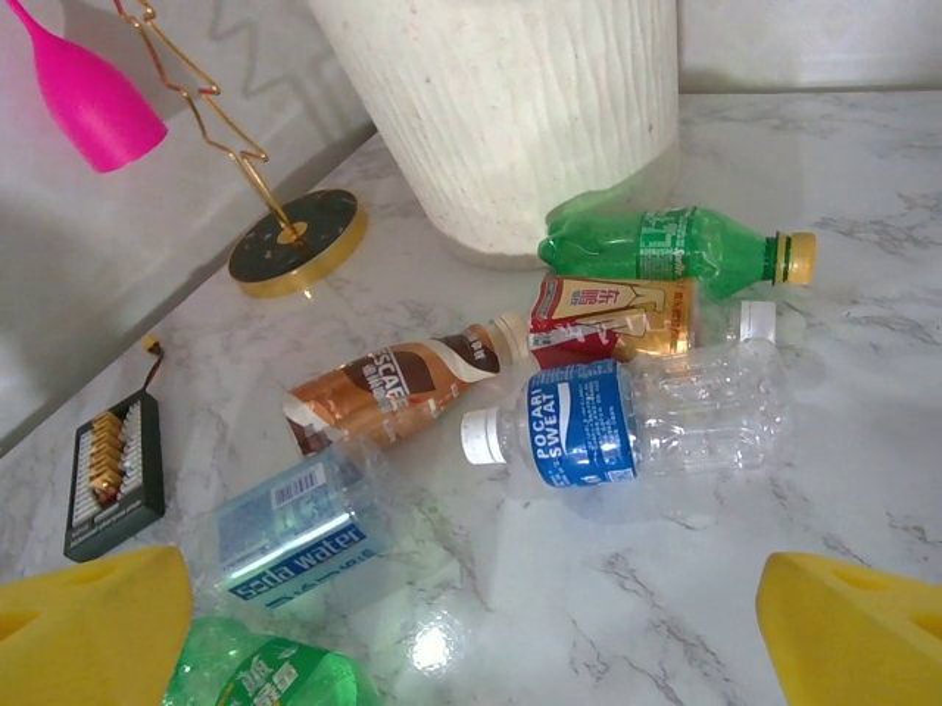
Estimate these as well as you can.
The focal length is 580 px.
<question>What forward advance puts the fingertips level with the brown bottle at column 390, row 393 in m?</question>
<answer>0.238 m</answer>
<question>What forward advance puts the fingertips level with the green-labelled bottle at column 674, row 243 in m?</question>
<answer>0.268 m</answer>
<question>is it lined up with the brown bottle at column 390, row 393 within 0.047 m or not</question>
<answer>Nope</answer>
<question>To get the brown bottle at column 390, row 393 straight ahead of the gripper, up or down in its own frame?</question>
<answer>Down</answer>
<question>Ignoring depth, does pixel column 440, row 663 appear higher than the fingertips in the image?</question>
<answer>Nope</answer>
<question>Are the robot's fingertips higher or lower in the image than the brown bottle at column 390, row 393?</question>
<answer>Lower</answer>
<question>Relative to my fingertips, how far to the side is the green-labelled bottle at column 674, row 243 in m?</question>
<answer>Right 0.116 m</answer>
